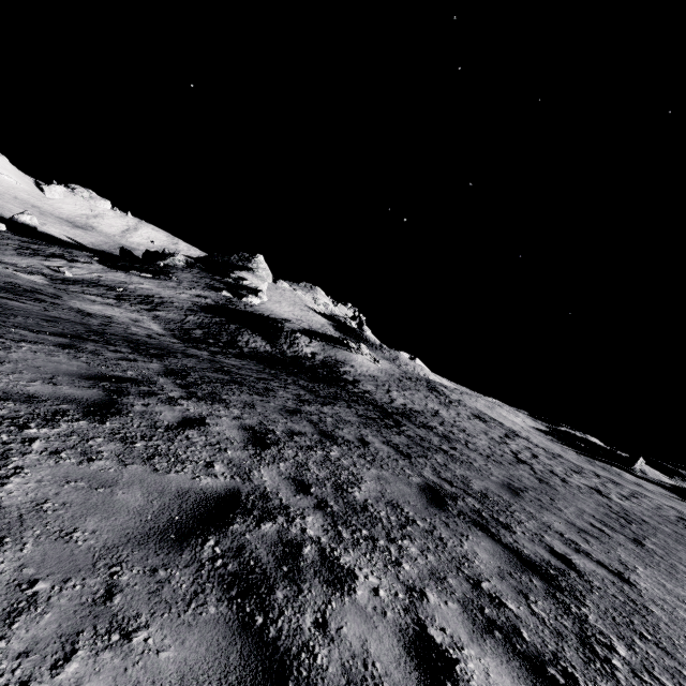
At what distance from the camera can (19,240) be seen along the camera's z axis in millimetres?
37719

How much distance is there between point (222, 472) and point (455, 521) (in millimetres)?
3383

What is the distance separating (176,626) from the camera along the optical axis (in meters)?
1.79

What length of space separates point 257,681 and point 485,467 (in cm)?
1017

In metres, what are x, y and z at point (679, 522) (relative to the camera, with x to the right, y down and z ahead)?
(14.36, 7.67, 14.66)

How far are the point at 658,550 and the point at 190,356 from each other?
14.9m

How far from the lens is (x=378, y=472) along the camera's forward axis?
19.7 ft

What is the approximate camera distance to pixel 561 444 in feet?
151

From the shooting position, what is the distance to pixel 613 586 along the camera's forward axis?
15.5ft

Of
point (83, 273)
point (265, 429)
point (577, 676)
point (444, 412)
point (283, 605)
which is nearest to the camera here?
point (283, 605)

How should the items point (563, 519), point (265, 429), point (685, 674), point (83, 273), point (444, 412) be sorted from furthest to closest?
1. point (83, 273)
2. point (444, 412)
3. point (563, 519)
4. point (265, 429)
5. point (685, 674)

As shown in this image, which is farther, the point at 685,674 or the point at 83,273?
the point at 83,273

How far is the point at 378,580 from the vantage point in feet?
9.41

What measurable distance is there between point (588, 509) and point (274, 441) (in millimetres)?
9934

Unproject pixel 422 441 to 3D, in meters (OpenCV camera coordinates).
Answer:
(2.60, 3.20, 11.19)

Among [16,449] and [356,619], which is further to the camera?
[16,449]

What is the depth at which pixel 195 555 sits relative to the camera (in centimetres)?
237

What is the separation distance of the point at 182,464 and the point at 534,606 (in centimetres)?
385

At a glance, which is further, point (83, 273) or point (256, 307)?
point (256, 307)

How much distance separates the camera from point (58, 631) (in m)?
1.56

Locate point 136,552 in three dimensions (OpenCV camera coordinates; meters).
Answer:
(-1.32, 1.34, 2.20)

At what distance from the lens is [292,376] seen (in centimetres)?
1945

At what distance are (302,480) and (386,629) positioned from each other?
2257 millimetres
